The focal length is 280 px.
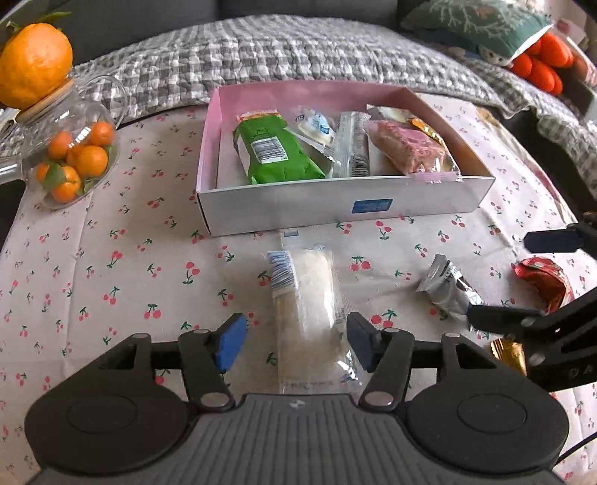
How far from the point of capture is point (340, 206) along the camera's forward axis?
199mm

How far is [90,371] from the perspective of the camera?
61 mm

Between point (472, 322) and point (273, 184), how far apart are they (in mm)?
150

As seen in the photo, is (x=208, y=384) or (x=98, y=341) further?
(x=98, y=341)

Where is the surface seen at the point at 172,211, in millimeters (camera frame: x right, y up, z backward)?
(-108, 37, -225)

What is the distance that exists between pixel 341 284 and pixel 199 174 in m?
0.124

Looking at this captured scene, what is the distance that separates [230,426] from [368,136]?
0.248 metres

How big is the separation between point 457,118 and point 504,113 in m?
0.203

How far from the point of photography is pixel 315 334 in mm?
140

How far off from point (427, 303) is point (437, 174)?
0.096m

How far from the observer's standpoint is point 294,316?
0.145 meters

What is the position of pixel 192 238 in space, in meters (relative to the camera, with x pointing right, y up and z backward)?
(-0.081, 0.012, -0.208)

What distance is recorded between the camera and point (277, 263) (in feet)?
0.535

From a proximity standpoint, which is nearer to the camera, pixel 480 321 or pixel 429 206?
pixel 480 321

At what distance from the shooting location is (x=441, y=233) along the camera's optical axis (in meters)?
0.214

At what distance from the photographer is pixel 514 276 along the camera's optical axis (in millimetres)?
189

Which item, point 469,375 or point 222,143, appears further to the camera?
point 222,143

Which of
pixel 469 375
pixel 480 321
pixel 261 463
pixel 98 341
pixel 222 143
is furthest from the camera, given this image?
pixel 222 143

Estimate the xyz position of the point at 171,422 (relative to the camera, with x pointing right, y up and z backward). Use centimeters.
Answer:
(-2.7, -3.7, -4.8)

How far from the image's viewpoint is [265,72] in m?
0.311

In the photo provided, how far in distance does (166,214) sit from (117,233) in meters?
0.050

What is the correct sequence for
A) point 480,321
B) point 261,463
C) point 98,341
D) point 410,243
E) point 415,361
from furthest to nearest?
1. point 410,243
2. point 98,341
3. point 480,321
4. point 415,361
5. point 261,463

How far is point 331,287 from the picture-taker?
156mm
